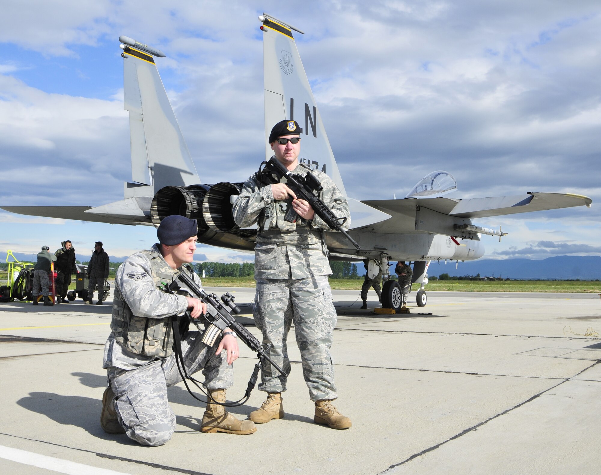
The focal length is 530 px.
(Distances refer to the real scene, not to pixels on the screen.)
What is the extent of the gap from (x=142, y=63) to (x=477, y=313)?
10.5 metres

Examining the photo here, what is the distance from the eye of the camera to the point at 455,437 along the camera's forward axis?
10.8 feet

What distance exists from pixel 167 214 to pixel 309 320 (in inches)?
219

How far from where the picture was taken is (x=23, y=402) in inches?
164

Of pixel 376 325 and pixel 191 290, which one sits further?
pixel 376 325

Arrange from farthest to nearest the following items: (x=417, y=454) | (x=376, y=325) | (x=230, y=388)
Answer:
(x=376, y=325)
(x=230, y=388)
(x=417, y=454)

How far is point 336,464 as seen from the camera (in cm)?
287

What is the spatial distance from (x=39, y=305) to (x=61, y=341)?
9161 millimetres

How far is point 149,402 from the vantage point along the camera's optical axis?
325 centimetres

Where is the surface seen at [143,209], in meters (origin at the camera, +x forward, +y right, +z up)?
(9.93, -2.92, 0.52)

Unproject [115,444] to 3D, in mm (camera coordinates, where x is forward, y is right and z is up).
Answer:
(3246, -1124, -1255)

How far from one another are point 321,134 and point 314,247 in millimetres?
6752

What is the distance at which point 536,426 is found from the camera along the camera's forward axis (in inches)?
138

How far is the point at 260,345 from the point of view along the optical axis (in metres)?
3.69

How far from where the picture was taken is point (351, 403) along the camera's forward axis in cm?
419

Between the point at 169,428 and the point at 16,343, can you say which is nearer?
the point at 169,428

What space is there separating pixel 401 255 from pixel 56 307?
967cm

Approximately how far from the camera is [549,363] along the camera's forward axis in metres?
5.92

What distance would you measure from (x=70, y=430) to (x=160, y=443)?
71cm

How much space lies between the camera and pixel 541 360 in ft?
20.1

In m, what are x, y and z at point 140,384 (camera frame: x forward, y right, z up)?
(3.29, -0.98, -0.91)

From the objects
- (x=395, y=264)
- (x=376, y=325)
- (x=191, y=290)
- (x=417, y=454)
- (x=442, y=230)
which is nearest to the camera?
(x=417, y=454)

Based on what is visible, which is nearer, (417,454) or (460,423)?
(417,454)
